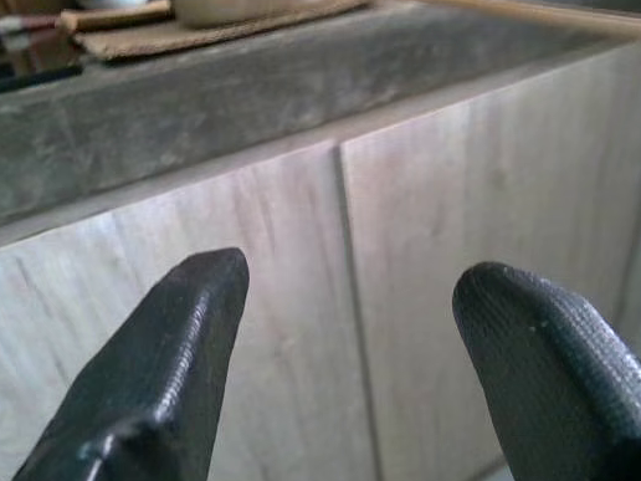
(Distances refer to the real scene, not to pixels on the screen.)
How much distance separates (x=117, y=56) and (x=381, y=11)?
22.2cm

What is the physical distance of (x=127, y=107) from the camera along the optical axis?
35.9cm

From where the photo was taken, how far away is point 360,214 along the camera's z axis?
49.6cm

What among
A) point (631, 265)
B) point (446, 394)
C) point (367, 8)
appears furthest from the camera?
point (631, 265)

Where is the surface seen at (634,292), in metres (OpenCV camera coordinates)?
(0.522, 0.087, 0.843)

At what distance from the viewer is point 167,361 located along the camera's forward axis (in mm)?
64

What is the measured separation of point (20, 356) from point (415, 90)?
0.41 m

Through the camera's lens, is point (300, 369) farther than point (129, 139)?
Yes

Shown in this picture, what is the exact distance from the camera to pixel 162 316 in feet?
0.23

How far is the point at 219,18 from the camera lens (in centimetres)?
42.9

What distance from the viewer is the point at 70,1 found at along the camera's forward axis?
774mm

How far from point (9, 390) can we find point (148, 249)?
0.539ft

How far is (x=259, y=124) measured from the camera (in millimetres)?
409

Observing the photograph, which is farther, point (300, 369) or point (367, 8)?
point (300, 369)

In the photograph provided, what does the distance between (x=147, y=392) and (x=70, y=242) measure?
0.37 metres

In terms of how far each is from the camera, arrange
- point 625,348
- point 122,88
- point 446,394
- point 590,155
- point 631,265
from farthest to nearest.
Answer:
point 631,265 > point 446,394 > point 590,155 > point 122,88 > point 625,348

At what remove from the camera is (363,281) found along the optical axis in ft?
1.77

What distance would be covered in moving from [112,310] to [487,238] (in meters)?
0.42

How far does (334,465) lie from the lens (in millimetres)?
676

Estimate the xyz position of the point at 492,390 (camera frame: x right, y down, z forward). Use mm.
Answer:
(30, 26, 89)

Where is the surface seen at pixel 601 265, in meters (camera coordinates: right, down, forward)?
(0.426, 0.038, 0.766)

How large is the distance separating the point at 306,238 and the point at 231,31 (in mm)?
193

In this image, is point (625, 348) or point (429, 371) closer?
point (625, 348)
